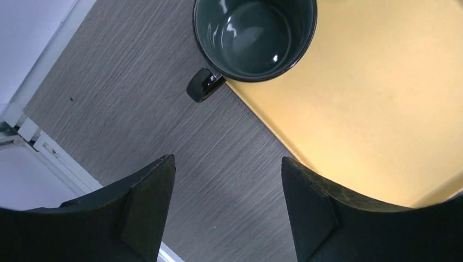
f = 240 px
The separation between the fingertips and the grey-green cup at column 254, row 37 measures 15.8cm.
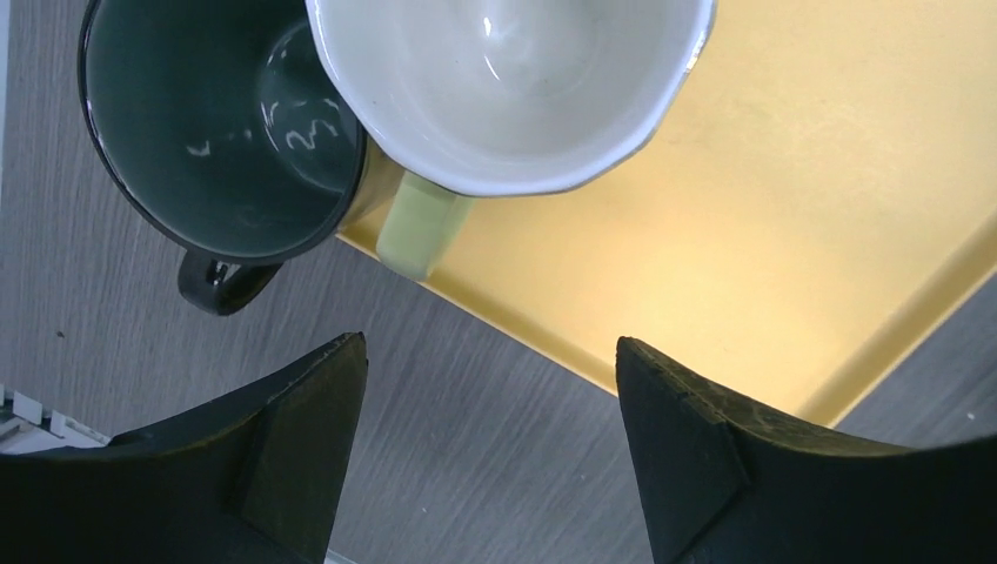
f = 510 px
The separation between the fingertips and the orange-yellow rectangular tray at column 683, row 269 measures 11.7cm.
